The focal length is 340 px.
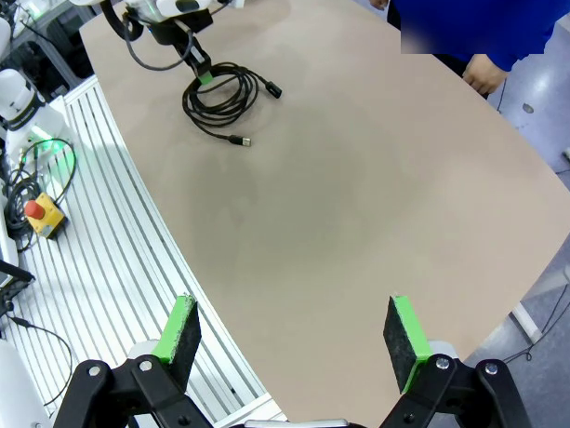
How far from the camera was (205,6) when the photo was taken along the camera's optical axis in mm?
376

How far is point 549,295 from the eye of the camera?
1.197 metres

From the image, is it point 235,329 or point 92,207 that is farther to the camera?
point 92,207

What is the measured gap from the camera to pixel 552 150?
4.922ft

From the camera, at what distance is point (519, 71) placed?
5.709 ft

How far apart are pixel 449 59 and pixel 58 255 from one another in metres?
1.058

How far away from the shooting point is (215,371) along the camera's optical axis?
1.796 feet

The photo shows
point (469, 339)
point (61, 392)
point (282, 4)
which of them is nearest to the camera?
point (469, 339)

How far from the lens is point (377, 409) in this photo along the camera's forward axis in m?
0.375

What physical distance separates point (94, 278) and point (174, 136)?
355mm

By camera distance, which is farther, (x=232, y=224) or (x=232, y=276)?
(x=232, y=224)

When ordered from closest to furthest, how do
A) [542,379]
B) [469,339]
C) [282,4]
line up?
[469,339] → [282,4] → [542,379]

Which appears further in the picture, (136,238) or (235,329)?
(136,238)

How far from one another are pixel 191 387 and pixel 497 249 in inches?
22.38

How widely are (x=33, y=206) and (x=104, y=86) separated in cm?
31.0

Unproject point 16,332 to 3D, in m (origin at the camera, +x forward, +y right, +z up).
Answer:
(0.593, -0.656, -0.288)

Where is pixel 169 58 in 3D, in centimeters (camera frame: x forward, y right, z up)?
(64.8, -25.0, 34.0)

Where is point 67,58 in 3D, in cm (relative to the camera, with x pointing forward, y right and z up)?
(172.1, -143.4, 103.5)

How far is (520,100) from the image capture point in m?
1.648

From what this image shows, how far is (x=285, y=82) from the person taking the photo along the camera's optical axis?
1.924 feet

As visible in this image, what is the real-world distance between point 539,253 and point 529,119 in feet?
5.574

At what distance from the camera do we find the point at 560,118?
1578 mm

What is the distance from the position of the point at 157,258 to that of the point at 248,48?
0.464 meters
